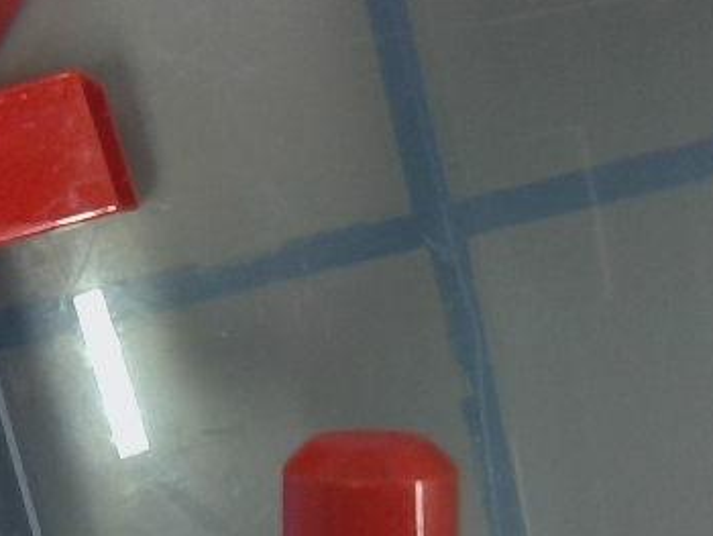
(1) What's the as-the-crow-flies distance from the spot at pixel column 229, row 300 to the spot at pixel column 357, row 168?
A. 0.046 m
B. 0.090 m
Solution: A
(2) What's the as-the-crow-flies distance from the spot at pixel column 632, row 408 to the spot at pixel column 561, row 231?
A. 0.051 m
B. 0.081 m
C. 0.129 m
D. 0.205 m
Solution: A
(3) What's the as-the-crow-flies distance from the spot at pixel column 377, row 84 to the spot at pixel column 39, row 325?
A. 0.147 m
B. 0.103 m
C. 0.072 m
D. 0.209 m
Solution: B
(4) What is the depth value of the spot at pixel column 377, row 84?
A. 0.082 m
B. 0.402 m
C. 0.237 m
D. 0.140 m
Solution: C
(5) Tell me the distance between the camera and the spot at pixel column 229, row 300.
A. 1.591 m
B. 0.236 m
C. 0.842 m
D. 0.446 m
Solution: B
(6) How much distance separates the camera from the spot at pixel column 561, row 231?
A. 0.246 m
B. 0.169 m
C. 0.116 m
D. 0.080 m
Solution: A
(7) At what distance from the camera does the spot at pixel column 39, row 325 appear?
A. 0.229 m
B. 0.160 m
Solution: A
